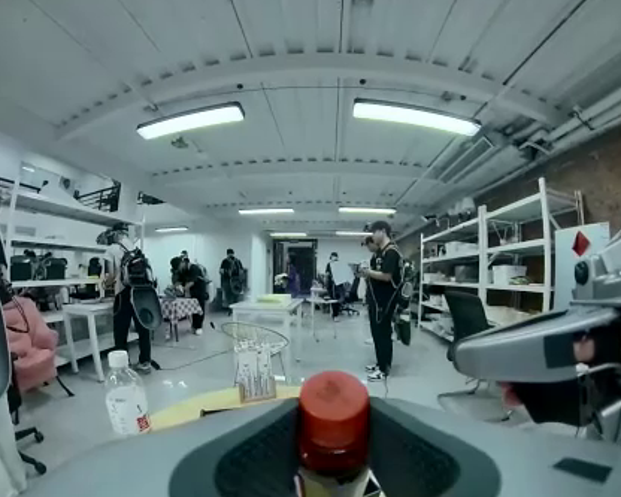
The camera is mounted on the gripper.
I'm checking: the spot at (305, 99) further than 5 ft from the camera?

Yes

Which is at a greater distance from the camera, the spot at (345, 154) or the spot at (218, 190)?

spot at (218, 190)

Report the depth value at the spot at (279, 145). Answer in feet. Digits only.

10.6

